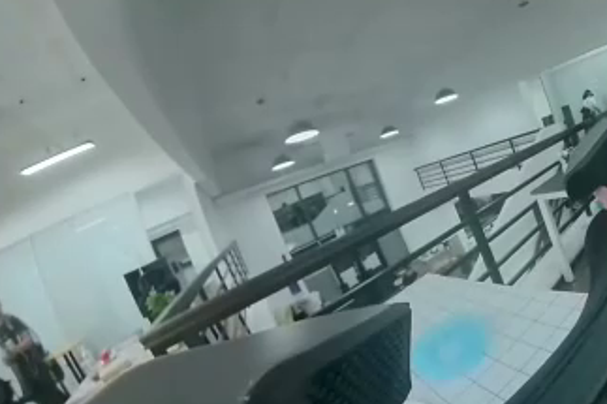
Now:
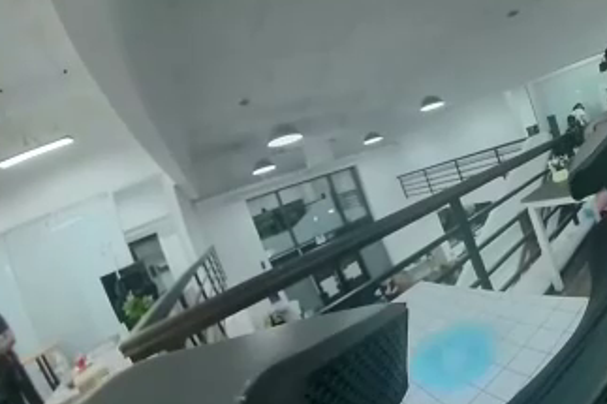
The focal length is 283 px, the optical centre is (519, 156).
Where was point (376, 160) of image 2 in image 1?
[393, 153]
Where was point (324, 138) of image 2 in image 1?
[341, 132]
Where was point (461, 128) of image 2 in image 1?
[476, 120]
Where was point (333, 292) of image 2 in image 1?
[352, 282]
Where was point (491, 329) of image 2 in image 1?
[490, 322]
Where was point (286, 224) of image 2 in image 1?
[306, 217]
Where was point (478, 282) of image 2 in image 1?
[487, 274]
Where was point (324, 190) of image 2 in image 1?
[342, 184]
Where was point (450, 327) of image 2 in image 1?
[452, 320]
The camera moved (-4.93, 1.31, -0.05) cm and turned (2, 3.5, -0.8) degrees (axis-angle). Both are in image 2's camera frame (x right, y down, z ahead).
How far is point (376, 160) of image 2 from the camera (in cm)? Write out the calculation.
In image 1: (393, 153)
Lens distortion: too large to triangulate
Estimated depth ≈ 572.1 cm
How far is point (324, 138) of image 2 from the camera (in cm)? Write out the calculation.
In image 1: (341, 132)
Lens distortion: too large to triangulate
Estimated depth ≈ 496.2 cm
